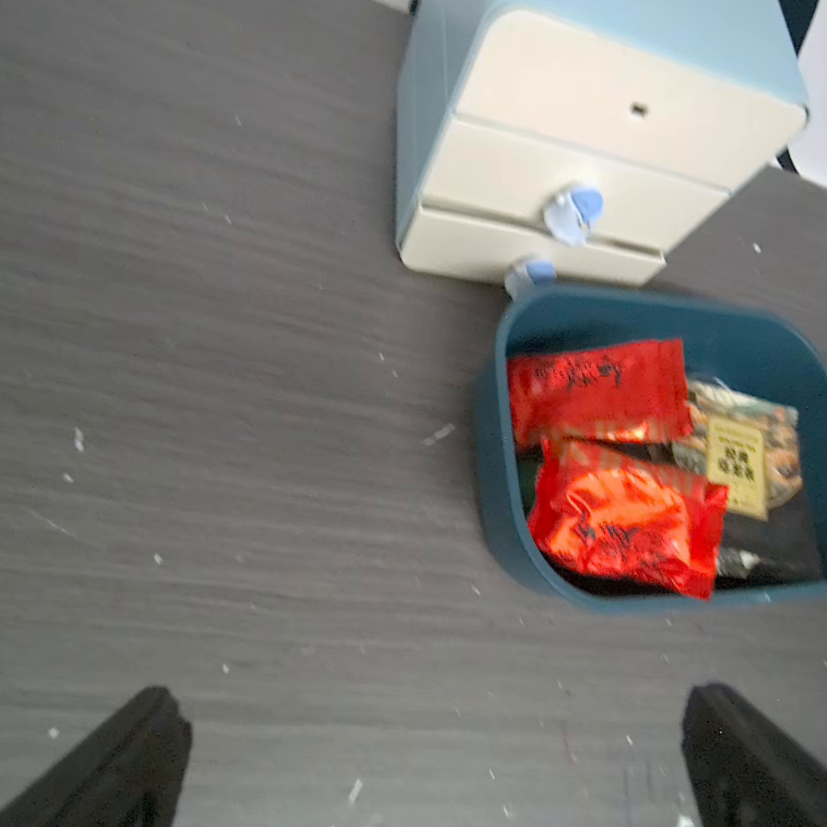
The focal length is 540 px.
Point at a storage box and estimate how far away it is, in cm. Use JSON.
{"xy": [748, 348], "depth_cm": 36.6}
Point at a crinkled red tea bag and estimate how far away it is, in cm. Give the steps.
Position in the image: (626, 518)
Edge pixels: (536, 498), (720, 535)
Apparent size = sqrt((720 - 536)^2 + (535 - 498)^2) = 188 px
Physical size ≈ 8.9 cm
Depth = focal length * physical size / apparent size = 540 * 8.9 / 188 = 25.6 cm
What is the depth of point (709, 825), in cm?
8.9
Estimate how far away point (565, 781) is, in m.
0.279
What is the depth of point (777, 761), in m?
0.075
